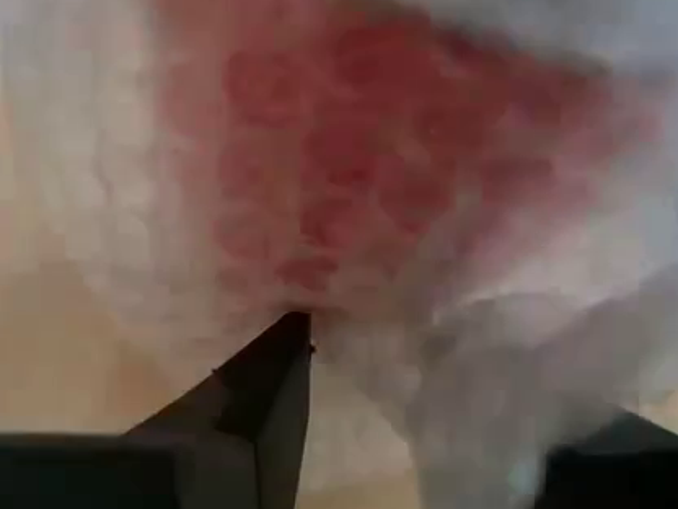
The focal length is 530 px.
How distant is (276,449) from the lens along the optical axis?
0.231ft

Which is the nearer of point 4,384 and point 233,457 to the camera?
point 233,457

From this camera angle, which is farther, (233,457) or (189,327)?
(189,327)

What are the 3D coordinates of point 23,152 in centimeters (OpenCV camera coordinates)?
(-10.3, -3.3, 16.4)

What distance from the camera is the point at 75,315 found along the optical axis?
139 millimetres

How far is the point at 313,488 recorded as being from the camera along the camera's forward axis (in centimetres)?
12.6

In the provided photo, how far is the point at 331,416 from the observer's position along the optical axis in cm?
13.0

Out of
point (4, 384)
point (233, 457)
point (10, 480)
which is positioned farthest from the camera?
point (4, 384)

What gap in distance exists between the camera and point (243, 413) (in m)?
0.06

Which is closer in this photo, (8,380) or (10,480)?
(10,480)

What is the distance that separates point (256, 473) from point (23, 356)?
97mm

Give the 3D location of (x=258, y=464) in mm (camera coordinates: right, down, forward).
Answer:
(-10, 25, 62)

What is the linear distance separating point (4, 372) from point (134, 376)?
3.1cm

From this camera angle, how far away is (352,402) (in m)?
0.13

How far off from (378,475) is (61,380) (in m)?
0.08

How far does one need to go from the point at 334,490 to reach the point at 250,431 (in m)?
0.08

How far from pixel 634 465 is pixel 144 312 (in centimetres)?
12.2

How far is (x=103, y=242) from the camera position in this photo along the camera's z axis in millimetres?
147

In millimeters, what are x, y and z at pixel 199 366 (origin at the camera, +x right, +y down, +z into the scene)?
(-37, 29, 136)

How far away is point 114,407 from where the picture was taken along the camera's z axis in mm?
127

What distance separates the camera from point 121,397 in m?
0.13

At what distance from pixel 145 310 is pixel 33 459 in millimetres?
114

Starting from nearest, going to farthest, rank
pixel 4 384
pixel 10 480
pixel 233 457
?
pixel 10 480
pixel 233 457
pixel 4 384
